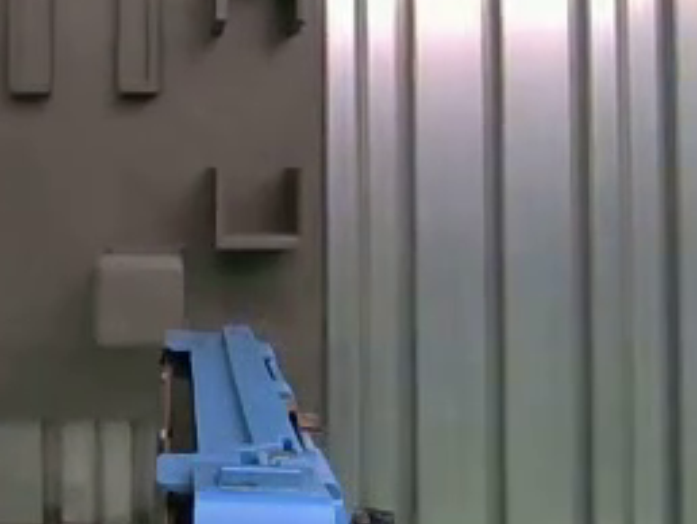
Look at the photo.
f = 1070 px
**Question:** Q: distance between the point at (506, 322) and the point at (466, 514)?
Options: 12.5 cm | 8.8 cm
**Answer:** 8.8 cm

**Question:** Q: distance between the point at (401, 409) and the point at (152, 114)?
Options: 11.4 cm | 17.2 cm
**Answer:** 17.2 cm

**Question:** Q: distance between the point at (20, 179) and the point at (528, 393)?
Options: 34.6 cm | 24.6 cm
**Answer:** 24.6 cm

